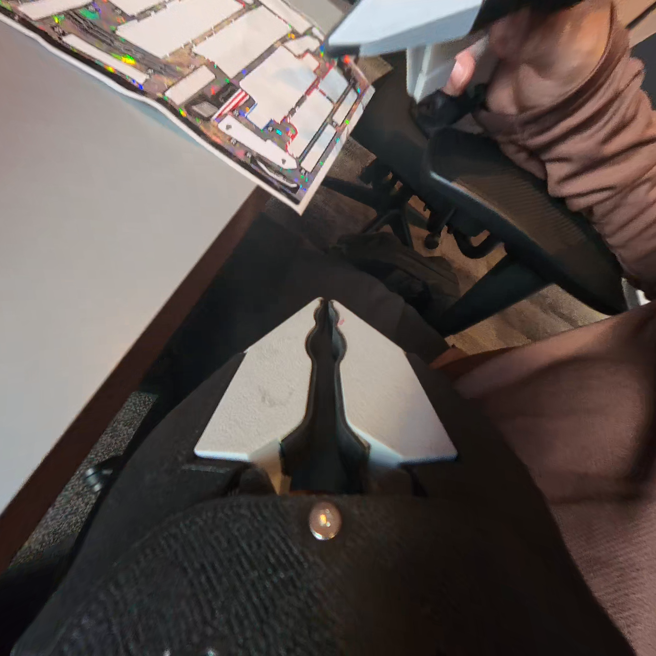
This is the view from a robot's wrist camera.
A straight line from pixel (x=321, y=90) to the office chair near (x=497, y=220) would be 0.156 metres long.
The range from the camera to the office chair near (x=497, y=220) is 0.213 metres.
Compared with pixel (x=608, y=557), pixel (x=553, y=230) is farther from the lens by 0.135 metres.
The distance of pixel (x=553, y=230) from pixel (x=608, y=557) is about 0.230 metres.
The scene depth at pixel (x=526, y=121) is 0.199 metres.
The straight-line distance between pixel (x=526, y=121) and pixel (x=421, y=383) is 0.233 metres.
Between pixel (x=7, y=423) and pixel (x=423, y=84), the distance is 0.221 metres.
